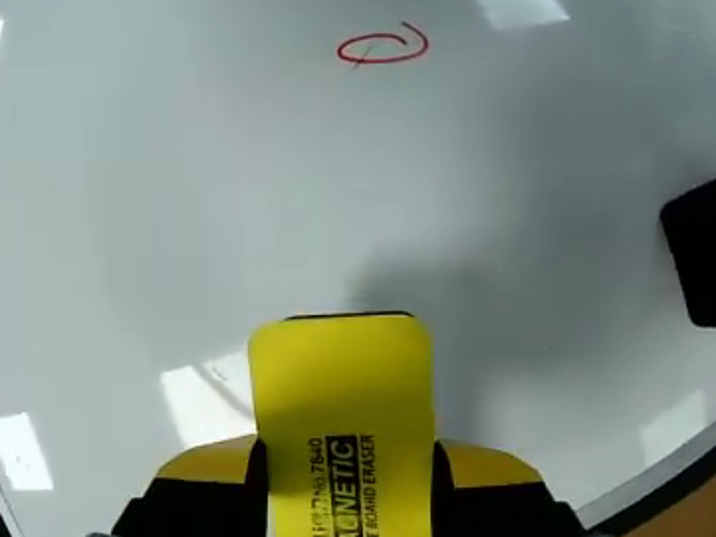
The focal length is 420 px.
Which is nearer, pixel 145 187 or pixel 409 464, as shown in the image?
pixel 409 464

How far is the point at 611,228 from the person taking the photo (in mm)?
180

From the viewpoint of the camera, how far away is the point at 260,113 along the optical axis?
0.629ft

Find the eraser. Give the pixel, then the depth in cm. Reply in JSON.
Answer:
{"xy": [340, 462], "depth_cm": 9.7}

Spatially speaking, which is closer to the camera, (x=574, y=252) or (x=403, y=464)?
(x=403, y=464)

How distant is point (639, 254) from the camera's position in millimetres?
178

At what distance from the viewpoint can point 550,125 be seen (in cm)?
18.5

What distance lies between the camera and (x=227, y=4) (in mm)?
199

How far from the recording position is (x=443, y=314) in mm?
181

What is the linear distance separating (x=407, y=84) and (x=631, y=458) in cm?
22.7

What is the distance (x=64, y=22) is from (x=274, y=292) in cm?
25.7

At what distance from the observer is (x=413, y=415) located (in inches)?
3.84

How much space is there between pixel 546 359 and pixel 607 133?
121mm

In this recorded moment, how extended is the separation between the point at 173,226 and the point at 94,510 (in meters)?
0.177

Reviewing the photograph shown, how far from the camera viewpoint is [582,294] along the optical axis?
0.585 feet

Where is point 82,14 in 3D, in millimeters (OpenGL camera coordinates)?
(-193, 178, -206)

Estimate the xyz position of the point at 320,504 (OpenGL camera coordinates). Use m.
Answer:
(-0.009, -0.061, -0.095)
